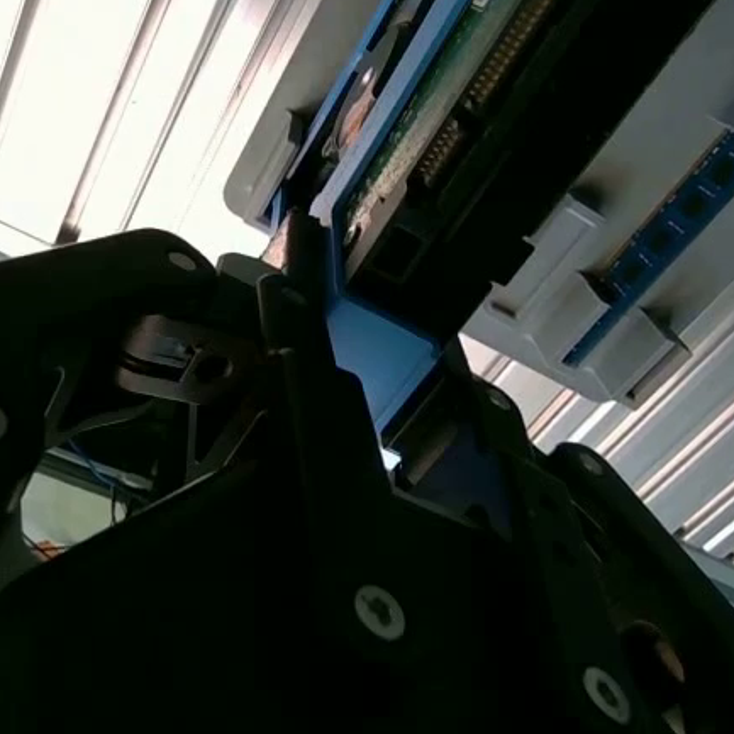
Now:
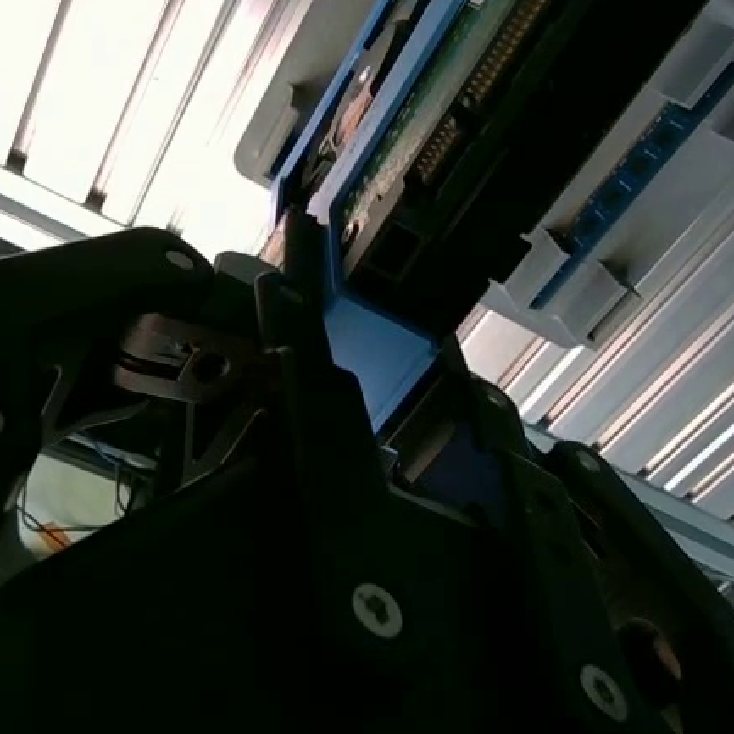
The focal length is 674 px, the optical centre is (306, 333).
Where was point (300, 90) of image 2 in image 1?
[299, 117]
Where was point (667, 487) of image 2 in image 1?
[706, 547]
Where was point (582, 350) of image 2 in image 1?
[615, 404]
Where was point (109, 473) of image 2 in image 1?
[105, 491]
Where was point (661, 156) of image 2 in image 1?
[721, 195]
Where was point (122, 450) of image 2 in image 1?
[118, 469]
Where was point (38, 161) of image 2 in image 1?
[0, 196]
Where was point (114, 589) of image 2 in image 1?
on the gripper
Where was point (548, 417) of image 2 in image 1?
hidden
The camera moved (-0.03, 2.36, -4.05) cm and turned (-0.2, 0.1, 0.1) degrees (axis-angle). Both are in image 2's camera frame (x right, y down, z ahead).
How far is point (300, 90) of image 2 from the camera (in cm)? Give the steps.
In image 1: (299, 117)
Lens distortion: small
Without the rotation = (299, 117) rotated by (0.2, -0.1, -0.1) degrees = (297, 114)
Shift in y = 114 − 90 = 24 px
Pixels from centre = 114 − 333 = -219 px
Depth = (focal length × move down − pixels from centre × move ahead) ÷ shift = (674 × 2.36 − (-219) × (-4.05)) ÷ 24 = (1590.64 − 886.95) ÷ 24 = 703.69 ÷ 24 = 29.3 cm
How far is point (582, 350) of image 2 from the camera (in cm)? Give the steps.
In image 1: (615, 404)
Lens distortion: small
Without the rotation = (615, 404) rotated by (0.2, -0.1, -0.1) degrees = (614, 401)
Shift in y = 401 − 350 = 51 px
Pixels from centre = 401 − 333 = 68 px
Depth = (focal length × move down − pixels from centre × move ahead) ÷ shift = (674 × 2.36 − 68 × (-4.05)) ÷ 51 = (1590.64 − (-275.4)) ÷ 51 = 1866.04 ÷ 51 = 36.6 cm
